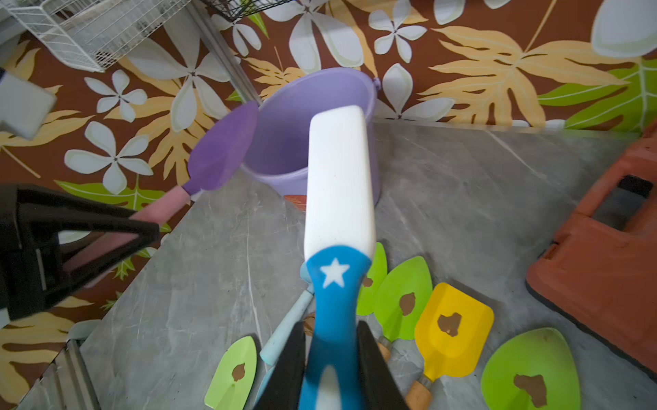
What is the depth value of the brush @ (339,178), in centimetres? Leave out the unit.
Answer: 12.4
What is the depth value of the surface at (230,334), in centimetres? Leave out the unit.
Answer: 38.8
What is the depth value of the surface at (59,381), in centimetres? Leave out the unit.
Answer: 46.9
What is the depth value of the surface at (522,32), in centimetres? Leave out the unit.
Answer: 31.9
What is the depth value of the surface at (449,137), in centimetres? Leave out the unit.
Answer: 43.4
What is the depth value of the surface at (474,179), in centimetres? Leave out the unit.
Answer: 37.2
